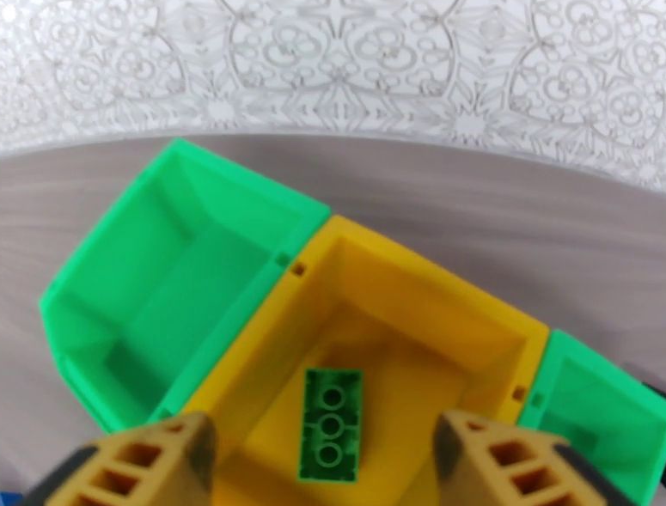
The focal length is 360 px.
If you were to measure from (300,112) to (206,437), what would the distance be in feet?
0.998

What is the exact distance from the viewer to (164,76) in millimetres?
293

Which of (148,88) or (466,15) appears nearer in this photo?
(466,15)

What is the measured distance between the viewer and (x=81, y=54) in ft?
0.840

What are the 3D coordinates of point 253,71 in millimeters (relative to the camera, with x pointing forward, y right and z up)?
(286, -71, 163)

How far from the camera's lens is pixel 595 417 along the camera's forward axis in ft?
0.501

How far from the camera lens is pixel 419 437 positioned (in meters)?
0.187

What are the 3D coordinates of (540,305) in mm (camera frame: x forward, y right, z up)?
(224, 149, -37)

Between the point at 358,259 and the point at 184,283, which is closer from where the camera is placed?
the point at 358,259

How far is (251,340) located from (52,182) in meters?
0.366

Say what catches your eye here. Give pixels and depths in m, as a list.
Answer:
- green brick (333, 424): 0.175 m
- yellow-orange bin (469, 335): 0.170 m
- green bin (186, 274): 0.245 m

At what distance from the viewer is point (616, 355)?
0.647ft

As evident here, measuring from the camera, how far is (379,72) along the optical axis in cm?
27.3

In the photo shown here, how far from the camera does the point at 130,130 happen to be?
1.183 feet

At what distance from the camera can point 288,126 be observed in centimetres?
33.8

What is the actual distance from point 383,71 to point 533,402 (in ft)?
0.867

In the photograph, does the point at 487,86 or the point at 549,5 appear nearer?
the point at 549,5

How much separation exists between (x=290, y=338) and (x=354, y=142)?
19.4cm
